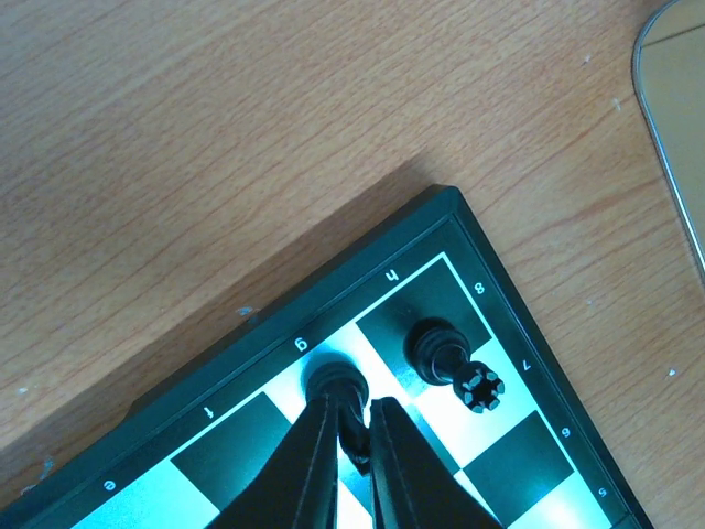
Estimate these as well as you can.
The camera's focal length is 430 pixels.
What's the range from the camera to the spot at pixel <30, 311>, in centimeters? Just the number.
11.8
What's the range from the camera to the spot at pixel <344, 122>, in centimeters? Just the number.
12.8
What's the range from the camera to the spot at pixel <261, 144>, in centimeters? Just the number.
12.4
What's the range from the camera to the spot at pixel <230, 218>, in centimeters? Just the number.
12.6
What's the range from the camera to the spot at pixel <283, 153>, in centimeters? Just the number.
12.6
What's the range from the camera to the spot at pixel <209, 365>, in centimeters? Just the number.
11.6
